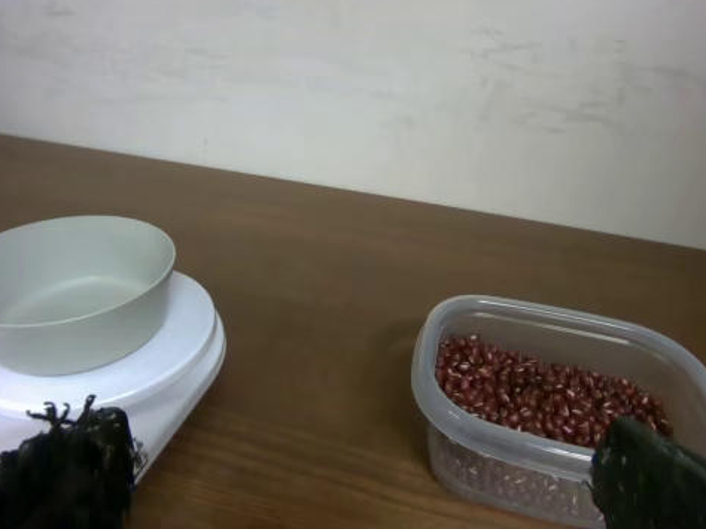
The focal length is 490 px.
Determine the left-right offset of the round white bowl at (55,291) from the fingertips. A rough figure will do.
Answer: Looks like 0.21m to the left.
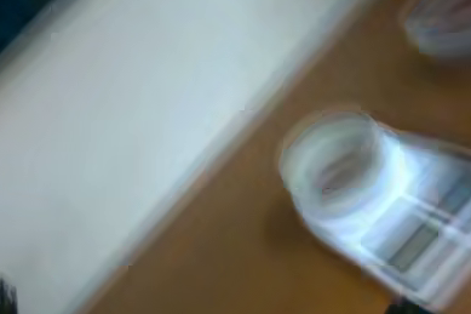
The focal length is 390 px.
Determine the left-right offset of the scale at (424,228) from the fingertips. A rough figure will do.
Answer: Looks like 0.22m to the right.
